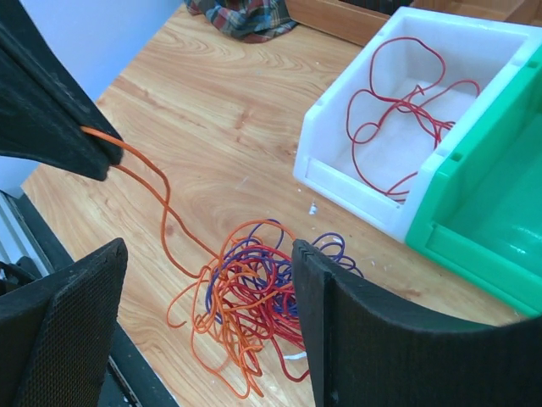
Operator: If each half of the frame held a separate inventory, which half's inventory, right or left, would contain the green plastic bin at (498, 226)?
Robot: right
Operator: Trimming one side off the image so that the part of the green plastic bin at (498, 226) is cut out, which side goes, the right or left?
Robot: right
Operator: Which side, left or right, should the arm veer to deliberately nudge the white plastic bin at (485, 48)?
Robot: right
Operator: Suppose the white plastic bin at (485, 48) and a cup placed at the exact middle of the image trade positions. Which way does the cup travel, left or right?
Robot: right
